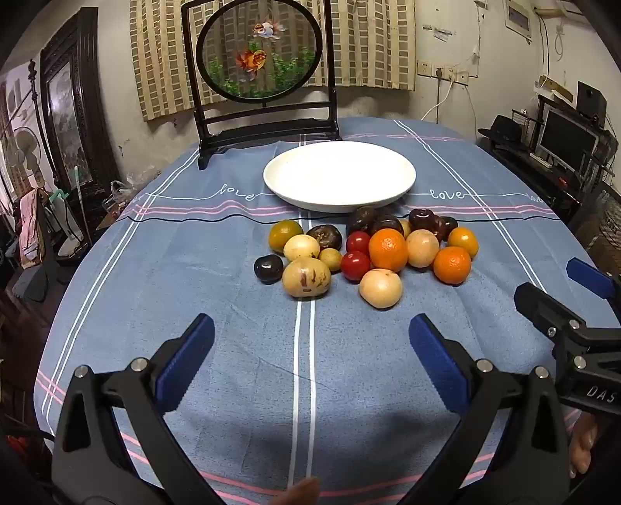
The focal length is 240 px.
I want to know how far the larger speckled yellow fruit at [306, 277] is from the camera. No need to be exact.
About 21 centimetres.
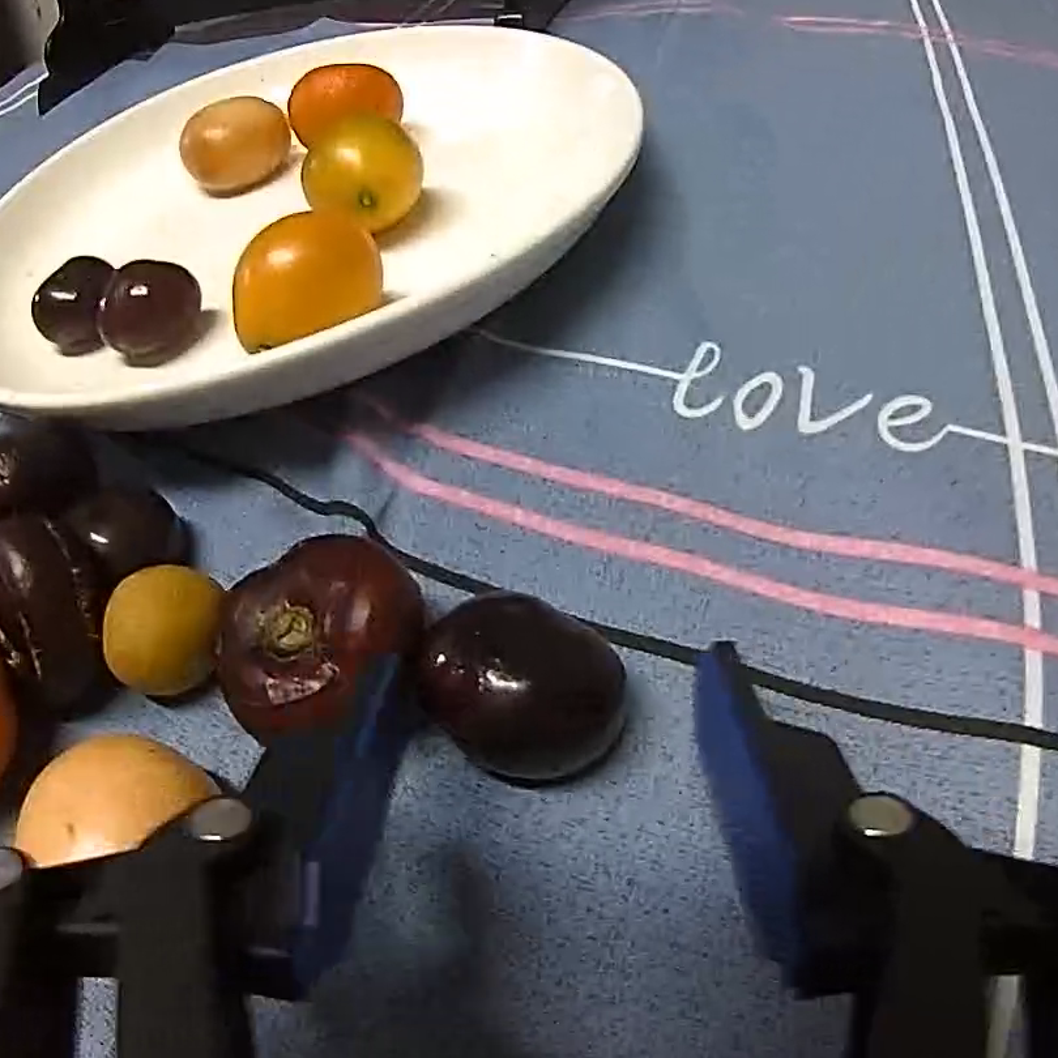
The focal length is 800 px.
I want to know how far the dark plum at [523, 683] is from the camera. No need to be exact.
About 12 centimetres.
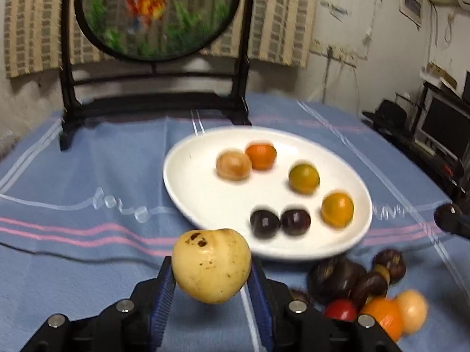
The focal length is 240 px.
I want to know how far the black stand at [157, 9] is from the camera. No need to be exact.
About 30 centimetres.
